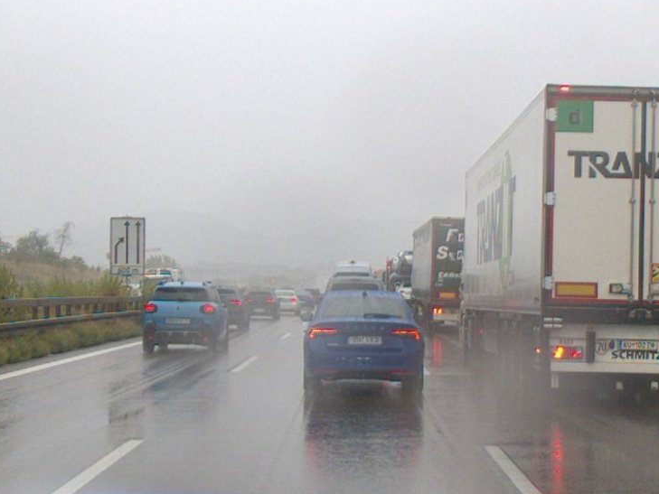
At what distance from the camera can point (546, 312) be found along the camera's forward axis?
742 inches

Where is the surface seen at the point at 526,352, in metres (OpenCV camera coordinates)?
(2.56, 1.31, 18.81)

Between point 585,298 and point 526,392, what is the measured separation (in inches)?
54.5

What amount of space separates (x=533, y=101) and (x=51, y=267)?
36387mm

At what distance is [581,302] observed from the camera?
61.7 ft

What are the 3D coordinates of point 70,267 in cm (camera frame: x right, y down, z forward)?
(-932, 72, 5303)

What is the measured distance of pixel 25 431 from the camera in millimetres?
52325

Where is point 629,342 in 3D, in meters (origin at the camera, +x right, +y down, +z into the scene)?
(3.92, 1.19, 18.87)

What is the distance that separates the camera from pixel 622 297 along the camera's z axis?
18794 mm

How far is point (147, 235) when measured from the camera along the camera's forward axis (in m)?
53.1

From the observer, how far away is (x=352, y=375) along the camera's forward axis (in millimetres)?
20228

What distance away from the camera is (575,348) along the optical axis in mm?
18806

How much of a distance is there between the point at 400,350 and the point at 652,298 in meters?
3.60

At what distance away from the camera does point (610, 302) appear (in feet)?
61.6

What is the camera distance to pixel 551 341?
18839 mm

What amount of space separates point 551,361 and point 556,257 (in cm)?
129

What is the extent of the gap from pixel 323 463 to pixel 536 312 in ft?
12.1

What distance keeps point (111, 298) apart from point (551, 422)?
36.1m
